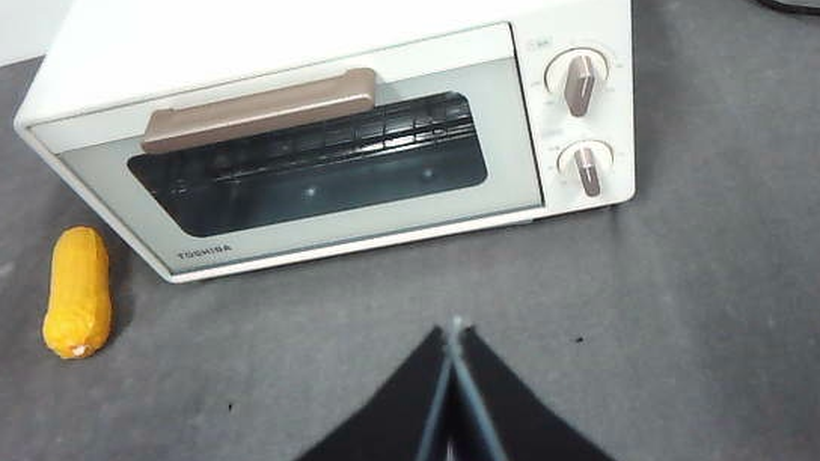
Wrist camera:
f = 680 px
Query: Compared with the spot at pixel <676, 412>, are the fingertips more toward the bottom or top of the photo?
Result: Top
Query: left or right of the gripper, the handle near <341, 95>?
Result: Left
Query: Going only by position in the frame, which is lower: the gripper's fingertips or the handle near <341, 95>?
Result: The gripper's fingertips
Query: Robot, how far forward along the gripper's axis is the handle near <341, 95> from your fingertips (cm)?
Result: 24.7 centimetres
